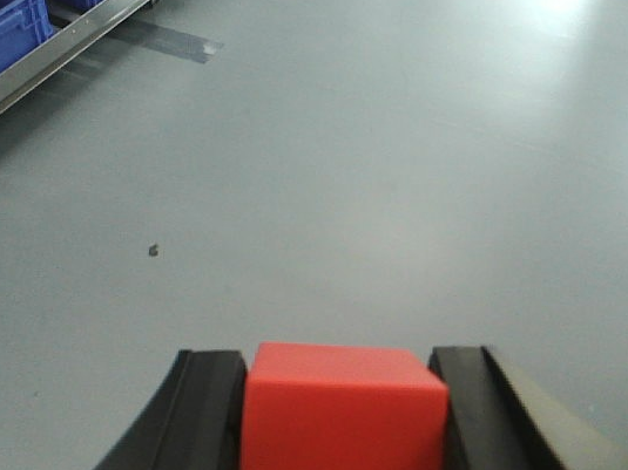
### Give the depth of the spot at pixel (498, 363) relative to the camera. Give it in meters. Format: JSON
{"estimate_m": 0.11}

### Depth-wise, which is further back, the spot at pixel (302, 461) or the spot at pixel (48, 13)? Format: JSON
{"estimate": "spot at pixel (48, 13)"}

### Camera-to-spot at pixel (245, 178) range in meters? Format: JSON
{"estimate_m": 1.57}

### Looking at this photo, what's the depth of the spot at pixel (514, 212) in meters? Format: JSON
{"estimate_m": 1.48}

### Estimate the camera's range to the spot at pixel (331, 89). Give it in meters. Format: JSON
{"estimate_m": 1.83}

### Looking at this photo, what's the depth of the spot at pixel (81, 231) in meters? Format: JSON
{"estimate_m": 1.45}

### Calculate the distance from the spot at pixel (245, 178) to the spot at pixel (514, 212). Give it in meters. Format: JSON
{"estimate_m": 0.71}

